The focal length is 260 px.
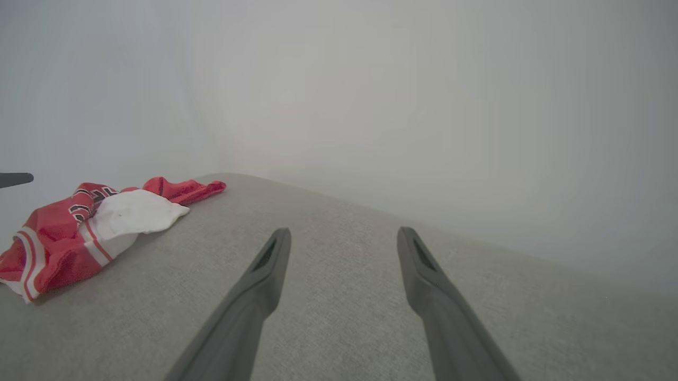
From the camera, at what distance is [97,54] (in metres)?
0.67

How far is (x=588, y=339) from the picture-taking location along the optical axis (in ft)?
0.57

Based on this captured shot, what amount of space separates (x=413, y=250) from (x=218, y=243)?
287 mm

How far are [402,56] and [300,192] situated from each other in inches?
9.89

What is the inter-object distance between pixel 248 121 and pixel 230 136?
0.12 m

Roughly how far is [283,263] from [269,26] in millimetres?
525

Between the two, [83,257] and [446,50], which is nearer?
[83,257]

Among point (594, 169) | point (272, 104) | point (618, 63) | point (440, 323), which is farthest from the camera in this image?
point (272, 104)

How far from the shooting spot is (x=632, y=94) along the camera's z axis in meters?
0.26

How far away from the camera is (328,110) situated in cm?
49.6

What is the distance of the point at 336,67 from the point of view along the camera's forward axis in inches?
17.45

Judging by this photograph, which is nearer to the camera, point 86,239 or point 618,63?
point 618,63

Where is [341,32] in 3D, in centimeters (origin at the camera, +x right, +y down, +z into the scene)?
(0.6, -24.6, 40.8)

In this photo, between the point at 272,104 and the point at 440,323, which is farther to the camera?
the point at 272,104

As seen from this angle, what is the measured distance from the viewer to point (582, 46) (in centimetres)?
26.3

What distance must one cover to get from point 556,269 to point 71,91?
3.437ft

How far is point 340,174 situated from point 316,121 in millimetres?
117

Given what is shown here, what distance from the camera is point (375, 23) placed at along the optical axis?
373 millimetres

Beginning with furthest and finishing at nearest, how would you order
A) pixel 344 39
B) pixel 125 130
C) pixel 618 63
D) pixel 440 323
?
pixel 125 130, pixel 344 39, pixel 618 63, pixel 440 323

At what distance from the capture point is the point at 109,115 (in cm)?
73.0

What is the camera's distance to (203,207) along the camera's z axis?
40.9 cm

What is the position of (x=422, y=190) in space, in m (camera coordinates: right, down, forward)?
(0.146, 0.002, 0.452)

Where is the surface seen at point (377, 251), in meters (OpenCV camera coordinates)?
(0.041, 0.064, 0.277)
